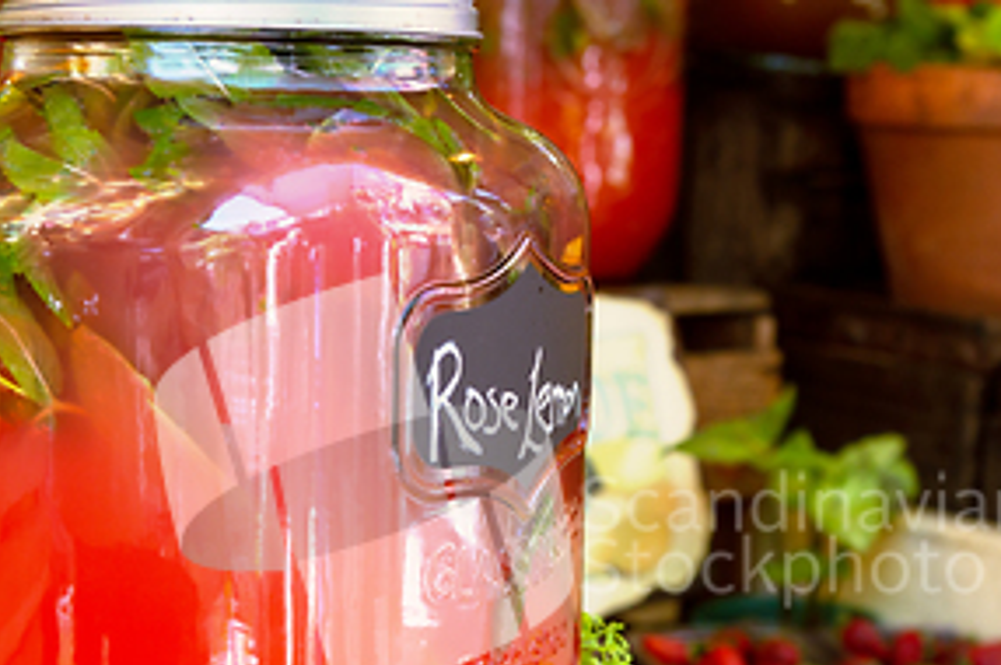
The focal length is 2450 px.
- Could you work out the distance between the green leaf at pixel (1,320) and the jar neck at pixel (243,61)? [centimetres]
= 10.7
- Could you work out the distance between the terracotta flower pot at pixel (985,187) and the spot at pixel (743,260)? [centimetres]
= 16.7
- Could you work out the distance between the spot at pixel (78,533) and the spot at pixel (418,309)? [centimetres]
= 12.3
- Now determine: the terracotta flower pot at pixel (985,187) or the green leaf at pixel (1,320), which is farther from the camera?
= terracotta flower pot
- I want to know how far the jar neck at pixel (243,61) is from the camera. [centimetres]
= 73.9
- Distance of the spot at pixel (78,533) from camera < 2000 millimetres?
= yes
